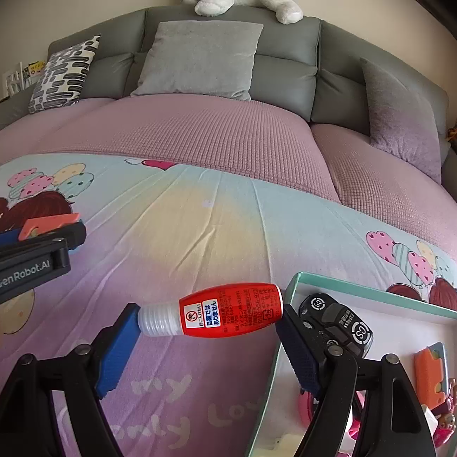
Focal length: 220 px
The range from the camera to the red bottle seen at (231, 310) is 10.2 centimetres.
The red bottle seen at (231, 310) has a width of 2.5 centimetres.
